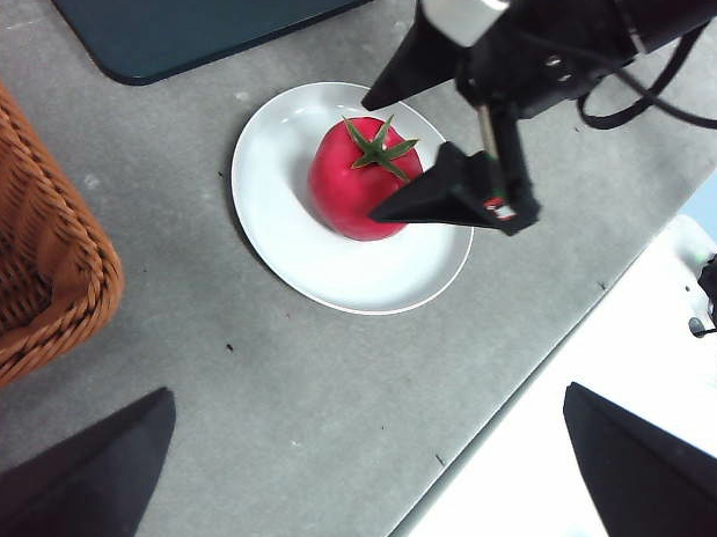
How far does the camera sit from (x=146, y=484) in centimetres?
11.0

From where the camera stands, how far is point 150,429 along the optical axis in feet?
0.361

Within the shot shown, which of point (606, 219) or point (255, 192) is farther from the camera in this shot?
point (606, 219)

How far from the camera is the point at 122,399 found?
307 mm

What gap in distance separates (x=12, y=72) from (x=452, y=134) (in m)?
0.327

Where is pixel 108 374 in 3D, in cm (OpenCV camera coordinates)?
(-14.4, 6.1, 30.9)

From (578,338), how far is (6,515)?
430mm

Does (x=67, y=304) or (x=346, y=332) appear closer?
(x=67, y=304)

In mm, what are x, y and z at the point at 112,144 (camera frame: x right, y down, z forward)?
(-162, -82, 354)

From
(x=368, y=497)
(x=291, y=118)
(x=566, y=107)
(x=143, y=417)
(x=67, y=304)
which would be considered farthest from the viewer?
(x=566, y=107)

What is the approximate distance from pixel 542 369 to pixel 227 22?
365 millimetres

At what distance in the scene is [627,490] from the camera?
0.310ft

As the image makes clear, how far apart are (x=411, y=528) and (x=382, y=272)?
0.566 ft

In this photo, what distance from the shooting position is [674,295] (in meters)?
0.489

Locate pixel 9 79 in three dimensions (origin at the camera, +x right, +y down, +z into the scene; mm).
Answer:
(-224, -122, 344)

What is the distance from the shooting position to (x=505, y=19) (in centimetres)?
26.0

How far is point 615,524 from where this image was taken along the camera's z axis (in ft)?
0.325

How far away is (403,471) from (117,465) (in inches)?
10.92

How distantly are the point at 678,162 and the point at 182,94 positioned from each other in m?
0.499

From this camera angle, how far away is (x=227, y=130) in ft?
1.269

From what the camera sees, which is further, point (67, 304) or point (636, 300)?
point (636, 300)

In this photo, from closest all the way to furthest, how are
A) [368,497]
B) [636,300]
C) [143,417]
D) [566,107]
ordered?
[143,417], [368,497], [636,300], [566,107]

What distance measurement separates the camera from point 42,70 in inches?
13.93
